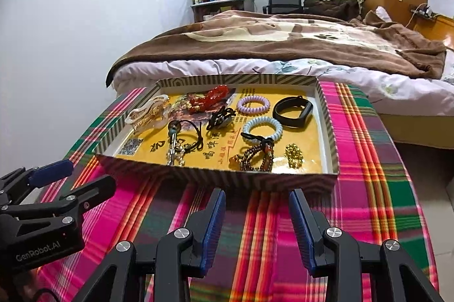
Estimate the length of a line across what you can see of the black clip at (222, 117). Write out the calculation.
Physical size ≈ 4.8 cm
Opposite edges: (207, 128), (233, 110)
Size in pixels = √((233 - 207)² + (128 - 110)²) = 32 px
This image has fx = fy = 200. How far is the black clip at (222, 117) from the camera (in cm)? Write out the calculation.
Depth = focal length · physical size / size in pixels = 200 · 4.8 / 32 = 30.0 cm
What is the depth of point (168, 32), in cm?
91.4
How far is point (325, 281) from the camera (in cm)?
13.4
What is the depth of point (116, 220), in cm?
18.3
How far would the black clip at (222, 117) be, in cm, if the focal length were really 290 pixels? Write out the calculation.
Depth = focal length · physical size / size in pixels = 290 · 4.8 / 32 = 43.5 cm
